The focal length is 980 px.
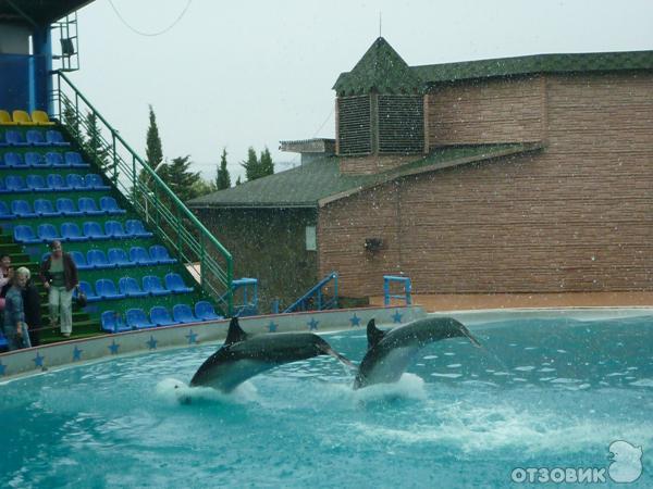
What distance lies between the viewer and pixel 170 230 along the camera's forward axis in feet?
156

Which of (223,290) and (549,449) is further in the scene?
(223,290)

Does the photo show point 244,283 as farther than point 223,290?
No

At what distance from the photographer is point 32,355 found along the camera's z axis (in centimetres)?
1486

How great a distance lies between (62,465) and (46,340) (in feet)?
22.6

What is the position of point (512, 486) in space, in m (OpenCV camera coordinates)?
(1.69, 2.21, 8.94)

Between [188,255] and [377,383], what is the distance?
3351cm

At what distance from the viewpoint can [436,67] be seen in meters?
27.3

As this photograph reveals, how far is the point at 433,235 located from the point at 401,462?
16.8 meters

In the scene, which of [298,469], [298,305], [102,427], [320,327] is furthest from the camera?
[298,305]

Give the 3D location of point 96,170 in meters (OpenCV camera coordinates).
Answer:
(-5.33, -1.73, 22.70)

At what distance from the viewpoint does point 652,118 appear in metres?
25.5

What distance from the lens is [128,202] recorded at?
71.1 feet

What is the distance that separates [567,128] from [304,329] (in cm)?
1080

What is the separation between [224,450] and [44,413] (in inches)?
124

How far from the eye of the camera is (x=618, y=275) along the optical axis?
84.4 ft

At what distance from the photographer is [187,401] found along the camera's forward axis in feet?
40.8

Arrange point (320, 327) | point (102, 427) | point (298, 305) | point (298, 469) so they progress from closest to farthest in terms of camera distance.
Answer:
point (298, 469) → point (102, 427) → point (320, 327) → point (298, 305)

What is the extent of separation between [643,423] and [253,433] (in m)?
4.45

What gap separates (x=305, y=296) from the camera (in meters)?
23.0

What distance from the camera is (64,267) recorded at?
16.4 meters

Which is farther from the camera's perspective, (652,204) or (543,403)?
(652,204)

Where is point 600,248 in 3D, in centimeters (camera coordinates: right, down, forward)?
(718, 10, 2570)
